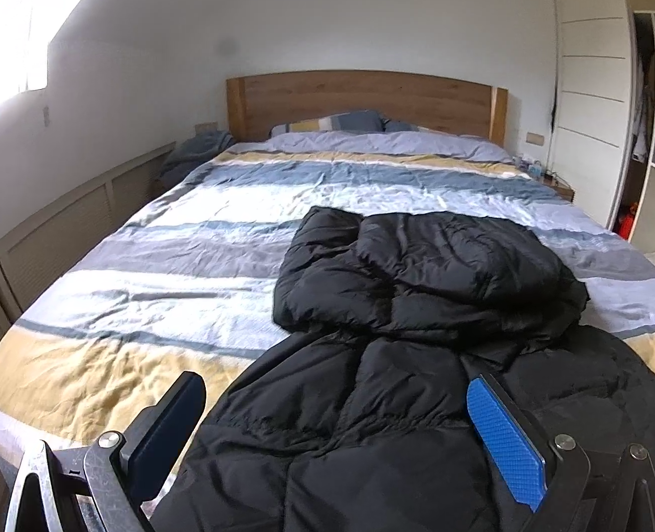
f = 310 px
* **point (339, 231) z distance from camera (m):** 0.5
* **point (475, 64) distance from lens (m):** 1.6
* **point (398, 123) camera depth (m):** 1.7
